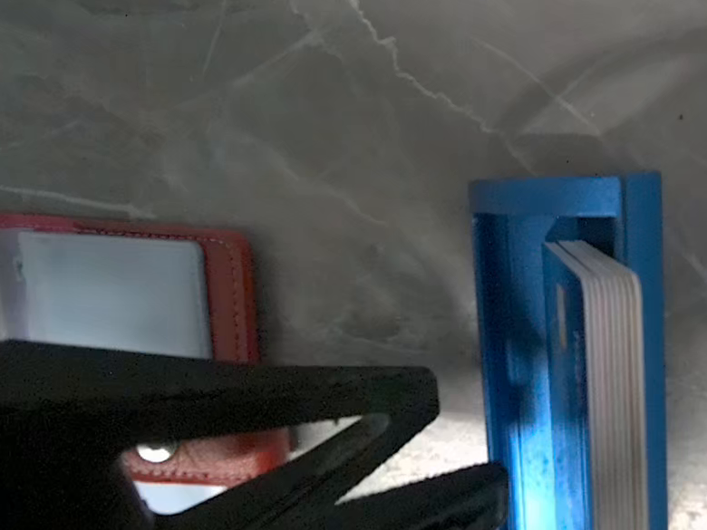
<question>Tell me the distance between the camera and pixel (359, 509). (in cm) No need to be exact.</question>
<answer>From the viewpoint of this photo, pixel (359, 509) is 11 centimeters away.</answer>
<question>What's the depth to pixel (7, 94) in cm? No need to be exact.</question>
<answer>The picture puts pixel (7, 94) at a depth of 23 centimeters.</answer>
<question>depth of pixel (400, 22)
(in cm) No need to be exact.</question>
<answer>Pixel (400, 22) lies at roughly 15 centimeters from the camera.</answer>
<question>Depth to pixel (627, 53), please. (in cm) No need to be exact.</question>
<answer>The distance from the camera to pixel (627, 53) is 13 centimeters.</answer>
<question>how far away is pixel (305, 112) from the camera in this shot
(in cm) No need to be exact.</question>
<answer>Pixel (305, 112) lies at roughly 17 centimeters from the camera.</answer>
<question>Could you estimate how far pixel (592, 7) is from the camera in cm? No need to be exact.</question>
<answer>The depth at pixel (592, 7) is 13 centimeters.</answer>
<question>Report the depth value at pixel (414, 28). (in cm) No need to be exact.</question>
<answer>Judging by eye, pixel (414, 28) is 15 centimeters from the camera.</answer>
